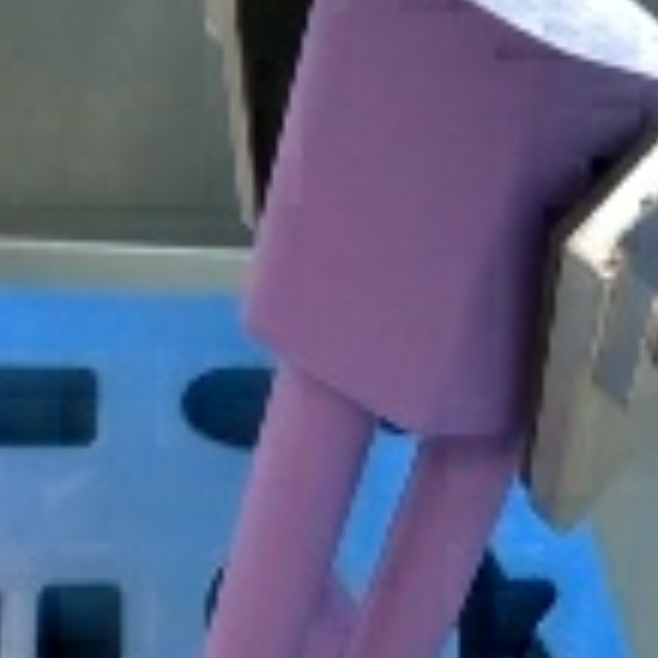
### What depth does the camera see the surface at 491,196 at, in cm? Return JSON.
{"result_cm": 11.5}

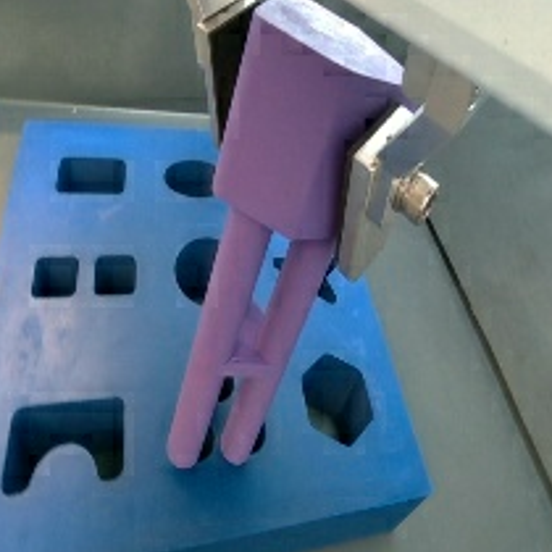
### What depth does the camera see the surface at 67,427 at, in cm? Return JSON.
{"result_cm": 21.0}

